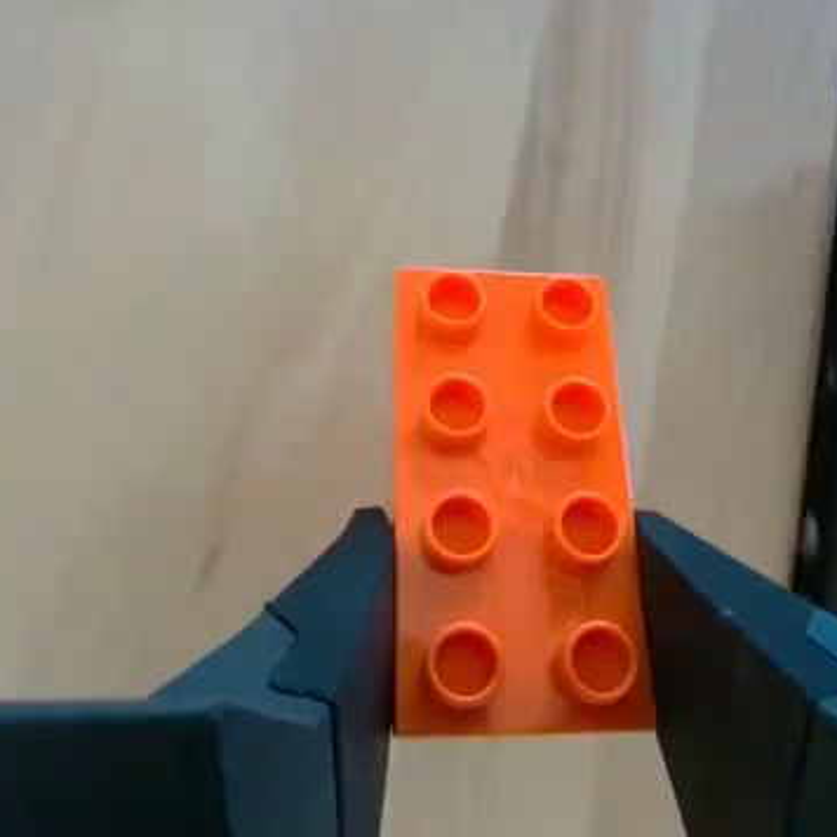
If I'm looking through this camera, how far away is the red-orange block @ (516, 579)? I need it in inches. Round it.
4 inches
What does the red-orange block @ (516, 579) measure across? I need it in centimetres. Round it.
3 centimetres
